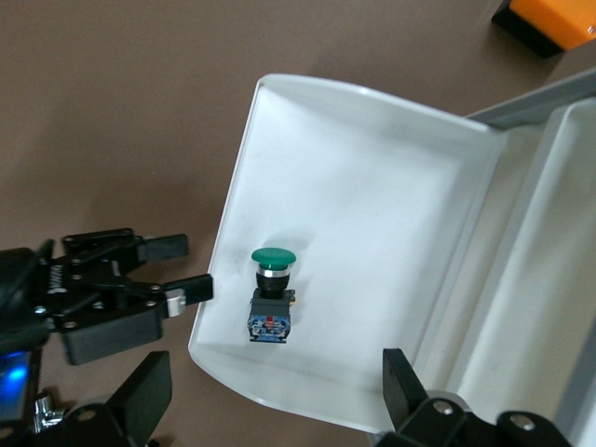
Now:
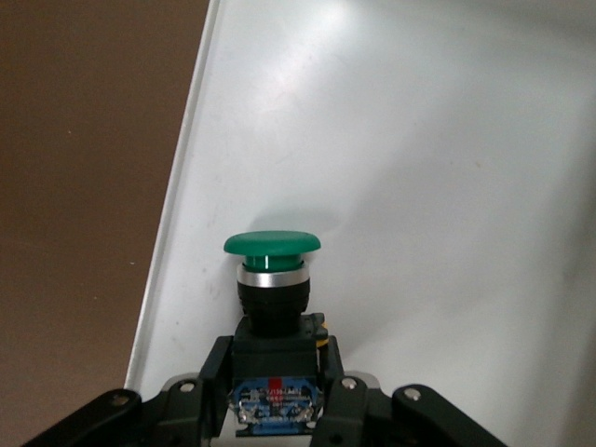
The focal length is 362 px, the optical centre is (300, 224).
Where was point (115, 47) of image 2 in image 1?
[193, 146]
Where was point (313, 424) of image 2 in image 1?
[285, 338]
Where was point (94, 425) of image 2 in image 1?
on the gripper
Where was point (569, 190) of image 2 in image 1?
[424, 229]
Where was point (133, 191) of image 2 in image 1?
[201, 220]
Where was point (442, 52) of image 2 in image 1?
[361, 156]
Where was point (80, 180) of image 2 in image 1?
[173, 212]
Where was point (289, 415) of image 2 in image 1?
[274, 333]
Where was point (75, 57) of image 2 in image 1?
[173, 150]
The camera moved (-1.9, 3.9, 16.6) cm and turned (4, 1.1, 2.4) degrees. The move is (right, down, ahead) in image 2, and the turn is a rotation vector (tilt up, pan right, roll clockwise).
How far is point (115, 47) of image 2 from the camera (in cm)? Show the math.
Same point in image 1: (193, 146)
Lens distortion: small
Without the rotation = (193, 146) rotated by (-4, -1.1, -2.4) degrees = (184, 176)
Disparity in y = 176 - 47 = 129 px
Pixels from centre = 176 - 224 = -48 px
Depth = (focal length · move down - pixels from centre · move ahead) / disparity = (362 · 3.9 - (-48) · 16.6) / 129 = (1411.8 - (-796.8)) / 129 = 2208.6 / 129 = 17.1 cm
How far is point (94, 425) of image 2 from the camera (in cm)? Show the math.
Same point in image 1: it moves with the camera, so can't triangulate
Depth by eye ≈ 9.7 cm
